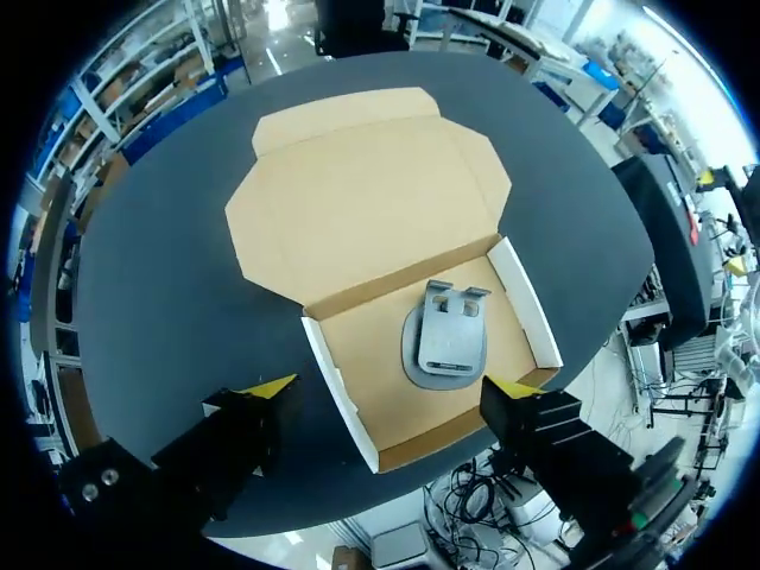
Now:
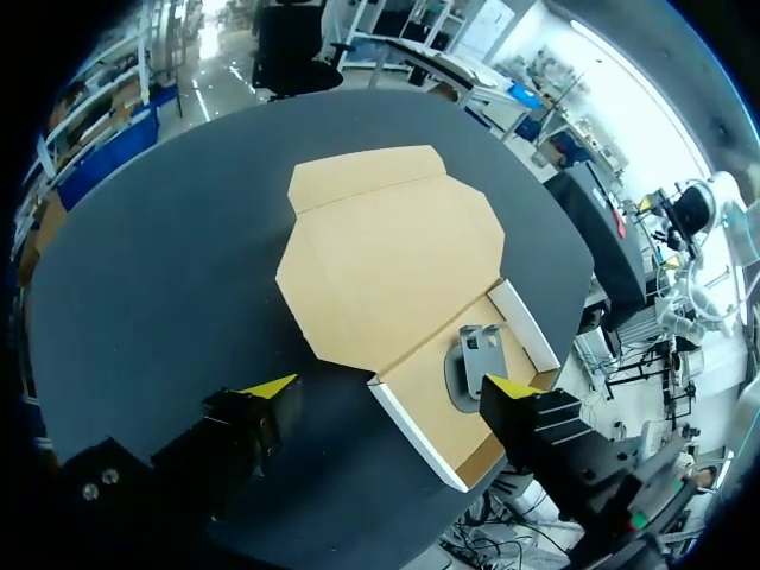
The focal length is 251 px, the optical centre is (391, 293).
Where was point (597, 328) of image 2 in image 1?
[655, 344]
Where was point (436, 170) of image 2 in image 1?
[427, 111]
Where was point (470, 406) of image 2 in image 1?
[425, 381]
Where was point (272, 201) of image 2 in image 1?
hidden
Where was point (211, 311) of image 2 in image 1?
[208, 243]
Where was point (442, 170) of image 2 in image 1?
[434, 111]
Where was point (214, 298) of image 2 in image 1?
[213, 232]
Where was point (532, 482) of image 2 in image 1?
[540, 493]
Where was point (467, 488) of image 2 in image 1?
[380, 468]
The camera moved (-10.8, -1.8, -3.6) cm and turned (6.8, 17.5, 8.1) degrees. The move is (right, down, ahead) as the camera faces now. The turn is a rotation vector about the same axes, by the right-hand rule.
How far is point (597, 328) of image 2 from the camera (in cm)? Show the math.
In image 1: (655, 344)
Lens distortion: too large to triangulate
Depth ≈ 118.3 cm
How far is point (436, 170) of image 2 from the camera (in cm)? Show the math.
In image 1: (427, 111)
Lens distortion: too large to triangulate
Depth ≈ 26.0 cm
